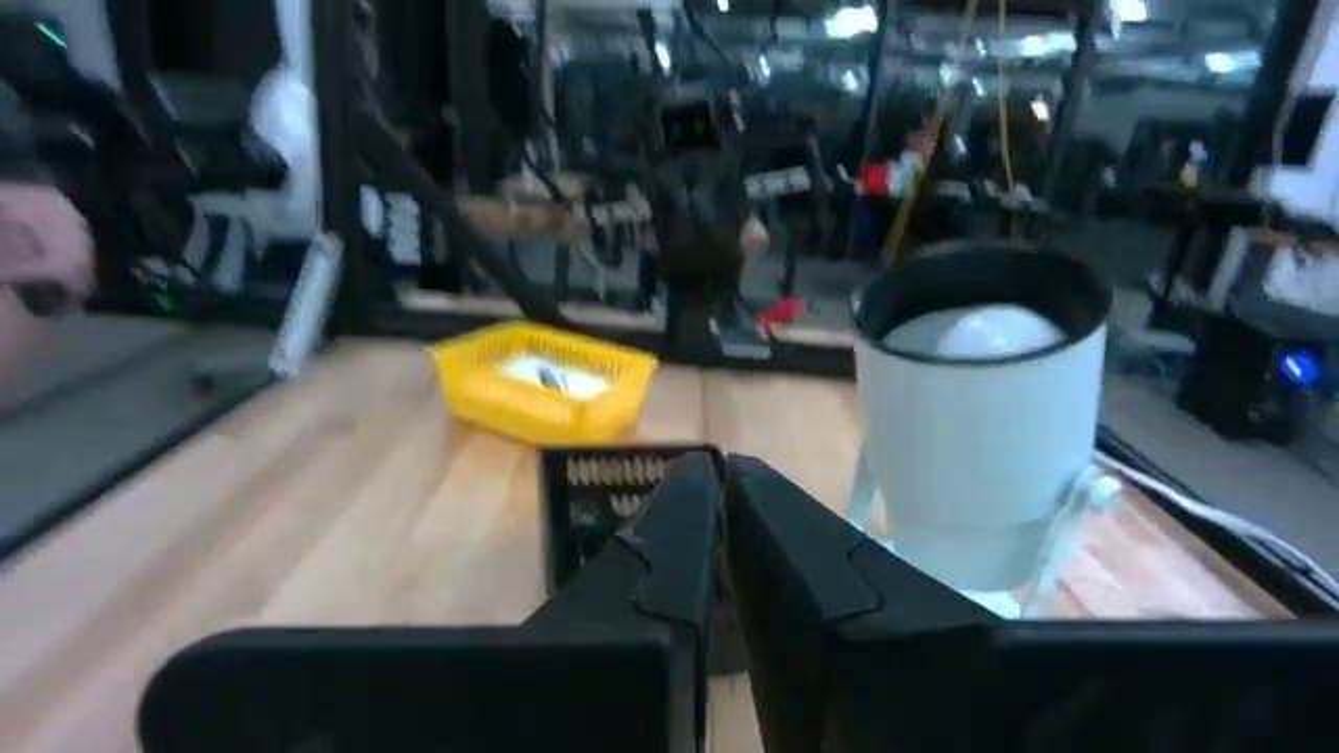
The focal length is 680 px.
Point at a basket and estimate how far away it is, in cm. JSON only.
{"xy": [570, 408], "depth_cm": 49.7}
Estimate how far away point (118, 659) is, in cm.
29.8
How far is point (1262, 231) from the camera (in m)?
2.921
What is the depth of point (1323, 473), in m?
2.395
